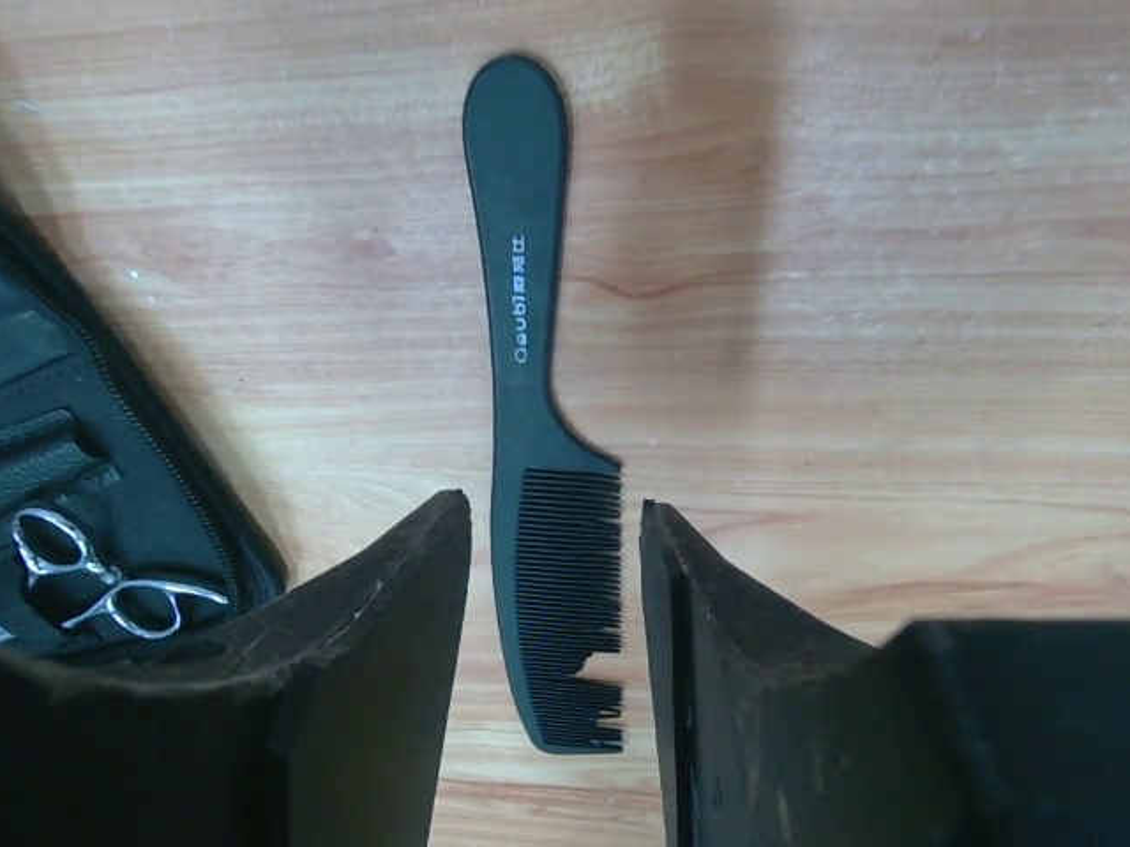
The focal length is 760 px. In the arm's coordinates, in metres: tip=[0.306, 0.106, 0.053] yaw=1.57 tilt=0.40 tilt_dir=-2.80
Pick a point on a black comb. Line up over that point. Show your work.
Black comb: at (555, 480)
Spot straight below the gripper: (582, 413)
Gap right in the picture ≈ -0.008 m
Gap up in the picture ≈ -0.021 m
Picture right, in the arm's axes = (cos(yaw), sin(yaw)) = (cos(1.57), sin(1.57)) = (0.001, 1.000)
Picture up, in the arm's axes = (-sin(yaw), cos(yaw)) = (-1.000, 0.001)
Move = gap right * picture right + gap up * picture up = -0.008 * (0.001, 1.000) + (-0.021) * (-1.000, 0.001) = (0.021, -0.008) m
New position = tip + move = (0.306, 0.106) + (0.021, -0.008) = (0.327, 0.098) m
Length of the move = sqrt(0.021^2 + (-0.008)^2) = 0.022 m
Lined up before the move (within 0.02 m)? 0.022 >= 0.02, so no
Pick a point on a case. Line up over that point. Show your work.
Case: at (9, 419)
Spot straight below the gripper: (582, 413)
Gap right in the picture ≈ -0.156 m
Gap up in the picture ≈ -0.009 m
Picture right, in the arm's axes = (cos(yaw), sin(yaw)) = (cos(1.57), sin(1.57)) = (0.001, 1.000)
Picture up, in the arm's axes = (-sin(yaw), cos(yaw)) = (-1.000, 0.001)
Move = gap right * picture right + gap up * picture up = -0.156 * (0.001, 1.000) + (-0.009) * (-1.000, 0.001) = (0.009, -0.156) m
New position = tip + move = (0.306, 0.106) + (0.009, -0.156) = (0.315, -0.050) m
Length of the move = sqrt(0.009^2 + (-0.156)^2) = 0.156 m
Lined up before the move (within 0.02 m)? 0.156 >= 0.02, so no
